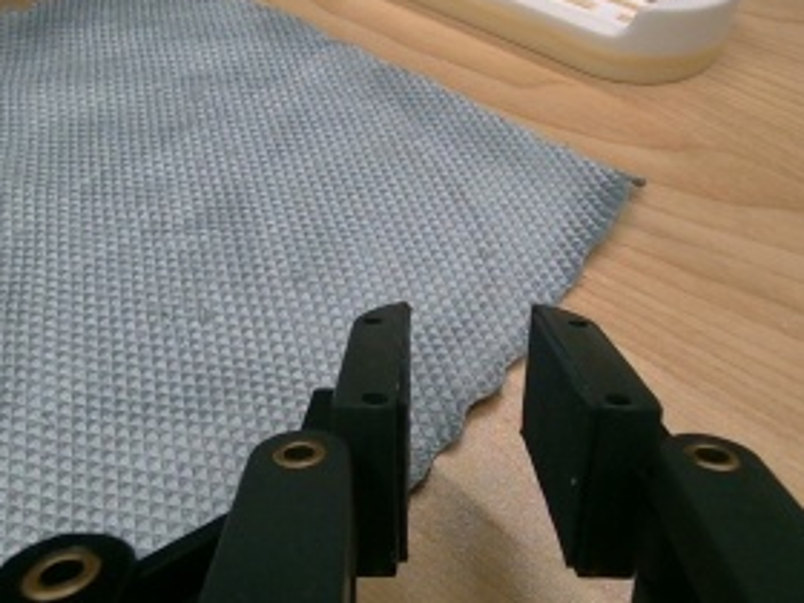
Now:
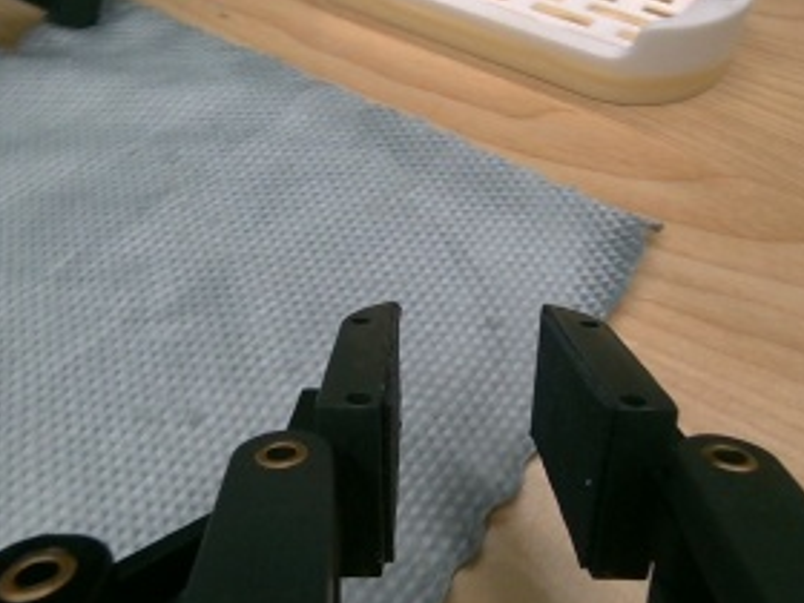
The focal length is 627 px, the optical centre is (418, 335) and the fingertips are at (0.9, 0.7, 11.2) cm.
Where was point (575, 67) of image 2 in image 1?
[577, 44]
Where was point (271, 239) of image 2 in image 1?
[285, 171]
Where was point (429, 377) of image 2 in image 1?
[423, 295]
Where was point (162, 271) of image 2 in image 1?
[181, 191]
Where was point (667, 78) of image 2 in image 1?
[660, 59]
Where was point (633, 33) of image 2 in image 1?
[631, 16]
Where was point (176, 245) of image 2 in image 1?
[196, 171]
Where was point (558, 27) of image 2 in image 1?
[563, 7]
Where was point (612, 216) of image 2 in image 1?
[600, 172]
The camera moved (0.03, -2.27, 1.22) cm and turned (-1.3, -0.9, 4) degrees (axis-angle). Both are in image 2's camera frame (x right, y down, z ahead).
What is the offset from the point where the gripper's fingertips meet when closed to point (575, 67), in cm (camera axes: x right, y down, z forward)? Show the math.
In image 1: (577, 44)
Lens distortion: small
Without the rotation = (577, 44) rotated by (1.3, 0.9, -4) degrees = (568, 14)
Parallax in y = 14 - 67 = -53 px
Pixels from centre = 14 - 335 = -321 px
Depth = (focal length × move down - pixels from centre × move ahead) / parallax = (627 × (-2.27) - (-321) × 1.22) / (-53) = (-1423.29 - (-391.62)) / (-53) = -1031.67 / (-53) = 19.5 cm
Right of the camera = (x - centre x) × depth / focal length = (575 - 418) × 19.5 / 627 = 4.9 cm
Down from the camera = (y - centre y) × depth / focal length = (67 - 335) × 19.5 / 627 = -8.3 cm
From the fingertips = (right, down, depth) - fingertips = (4.9, -8.3, 19.5) - (0.9, 0.7, 11.2) = (4.0, -9.0, 8.3) cm
If I closed now, would that point be between the fingertips? no
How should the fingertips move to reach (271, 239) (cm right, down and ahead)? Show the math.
In image 1: (285, 171)
Lens distortion: small
Without the rotation = (285, 171) rotated by (1.3, 0.9, -4) degrees = (283, 166)
Parallax in y = 166 - 239 = -73 px
Pixels from centre = 166 - 335 = -169 px
Depth = (focal length × move down - pixels from centre × move ahead) / parallax = (627 × (-2.27) - (-169) × 1.22) / (-73) = (-1423.29 - (-206.18)) / (-73) = -1217.11 / (-73) = 16.7 cm
Right of the camera = (x - centre x) × depth / focal length = (271 - 418) × 16.7 / 627 = -3.9 cm
Down from the camera = (y - centre y) × depth / focal length = (239 - 335) × 16.7 / 627 = -2.6 cm
From the fingertips = (right, down, depth) - fingertips = (-3.9, -2.6, 16.7) - (0.9, 0.7, 11.2) = (-4.8, -3.3, 5.5) cm
If I closed now, would that point be between the fingertips? no
